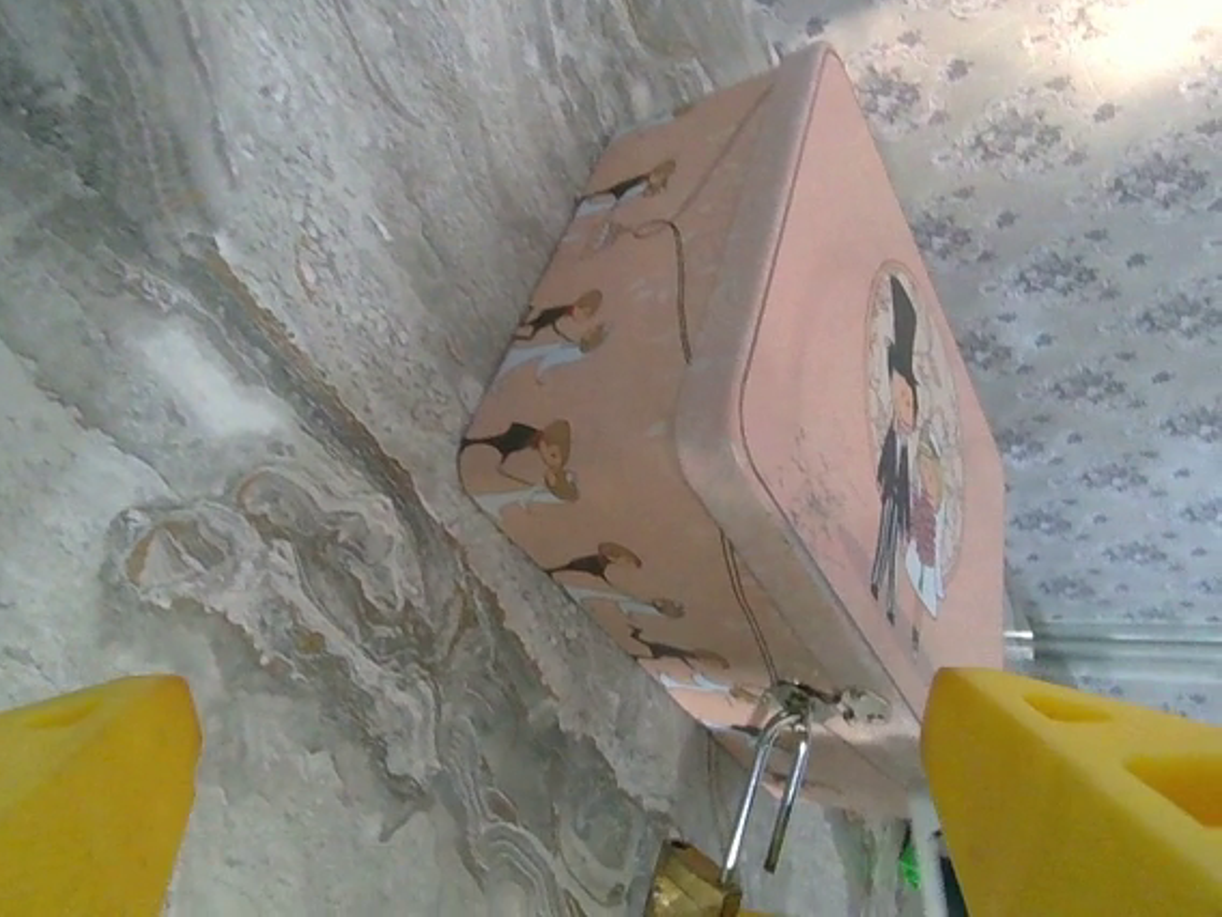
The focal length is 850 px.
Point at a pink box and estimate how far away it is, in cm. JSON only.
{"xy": [732, 438], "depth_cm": 18.7}
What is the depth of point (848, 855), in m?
0.410
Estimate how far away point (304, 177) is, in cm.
20.8
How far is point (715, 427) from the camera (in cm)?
18.8
